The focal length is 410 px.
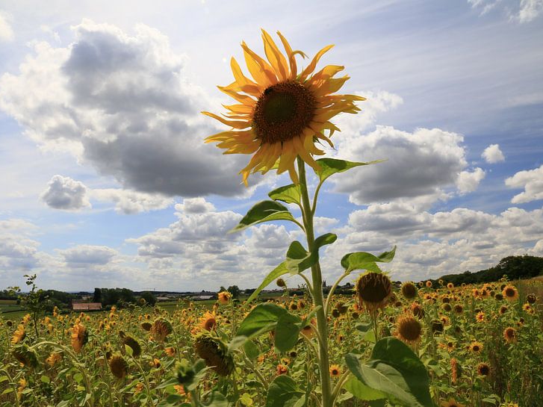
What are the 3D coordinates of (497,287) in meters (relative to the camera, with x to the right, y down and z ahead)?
(5.53, 2.06, 9.90)

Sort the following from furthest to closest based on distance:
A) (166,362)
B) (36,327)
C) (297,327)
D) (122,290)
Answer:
(122,290), (36,327), (166,362), (297,327)

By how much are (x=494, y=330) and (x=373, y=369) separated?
26.4 feet

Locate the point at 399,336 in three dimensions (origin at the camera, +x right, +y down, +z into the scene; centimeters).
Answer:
(110, 114, 349)

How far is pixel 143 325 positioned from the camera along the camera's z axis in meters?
6.06

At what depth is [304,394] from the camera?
5.10 ft

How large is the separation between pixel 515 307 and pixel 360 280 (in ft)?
26.1

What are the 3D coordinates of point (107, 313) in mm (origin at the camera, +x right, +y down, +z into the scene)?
(-5231, 3505, 13036)

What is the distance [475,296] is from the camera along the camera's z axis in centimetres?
935

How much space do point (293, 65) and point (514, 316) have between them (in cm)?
772

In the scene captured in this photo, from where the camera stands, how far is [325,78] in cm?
175

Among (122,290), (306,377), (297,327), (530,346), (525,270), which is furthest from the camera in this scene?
(525,270)

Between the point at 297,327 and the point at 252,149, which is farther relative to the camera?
the point at 252,149

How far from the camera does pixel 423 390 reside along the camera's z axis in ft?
4.15

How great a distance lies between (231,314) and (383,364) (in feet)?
17.5

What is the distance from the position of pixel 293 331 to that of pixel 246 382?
248cm

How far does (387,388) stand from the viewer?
1261mm

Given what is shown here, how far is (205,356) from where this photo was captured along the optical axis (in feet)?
6.86

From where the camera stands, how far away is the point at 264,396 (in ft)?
10.4

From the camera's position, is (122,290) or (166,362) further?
(122,290)

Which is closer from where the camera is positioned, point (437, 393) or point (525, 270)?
point (437, 393)

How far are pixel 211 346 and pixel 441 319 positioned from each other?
19.3 feet

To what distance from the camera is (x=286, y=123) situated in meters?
1.74
